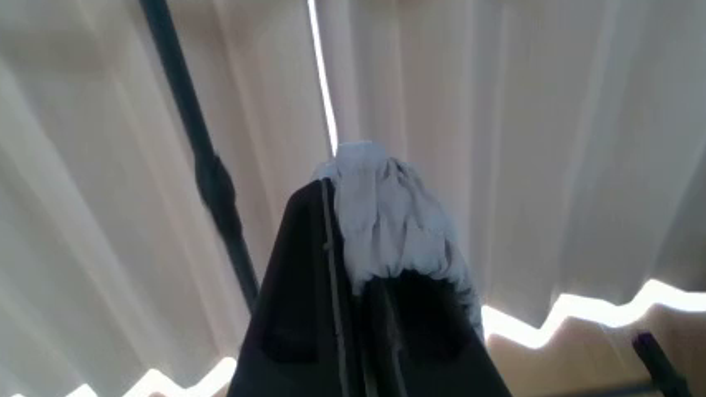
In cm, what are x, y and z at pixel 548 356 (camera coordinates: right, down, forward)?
(42.6, 34.8, 123.2)

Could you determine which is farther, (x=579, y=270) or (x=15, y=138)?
(x=579, y=270)

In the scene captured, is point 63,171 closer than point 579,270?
Yes

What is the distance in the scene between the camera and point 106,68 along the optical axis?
690 millimetres

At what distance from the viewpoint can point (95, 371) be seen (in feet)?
3.723

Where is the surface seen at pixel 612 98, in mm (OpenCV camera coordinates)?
(385, -150, 861)

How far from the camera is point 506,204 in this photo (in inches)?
39.09

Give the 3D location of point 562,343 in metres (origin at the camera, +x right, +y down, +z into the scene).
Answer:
(0.462, 0.321, 1.246)

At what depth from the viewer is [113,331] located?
3.639ft

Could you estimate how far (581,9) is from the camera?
74.5 centimetres

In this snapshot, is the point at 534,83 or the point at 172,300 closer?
the point at 534,83

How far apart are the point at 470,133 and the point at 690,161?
421mm

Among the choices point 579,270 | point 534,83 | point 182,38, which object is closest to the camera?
point 182,38

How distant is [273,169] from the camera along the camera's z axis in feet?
2.868

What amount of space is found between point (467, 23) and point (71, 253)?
0.776 m

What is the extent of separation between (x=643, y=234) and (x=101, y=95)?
99.6 centimetres

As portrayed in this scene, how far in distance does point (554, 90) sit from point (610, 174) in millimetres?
248

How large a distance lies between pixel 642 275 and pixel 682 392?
239 mm

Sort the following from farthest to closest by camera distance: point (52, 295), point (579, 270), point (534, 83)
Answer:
point (579, 270), point (52, 295), point (534, 83)

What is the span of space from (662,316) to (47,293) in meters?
1.287

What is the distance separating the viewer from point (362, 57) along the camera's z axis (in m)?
0.735

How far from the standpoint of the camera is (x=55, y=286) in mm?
966

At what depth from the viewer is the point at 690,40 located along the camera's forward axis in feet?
2.708
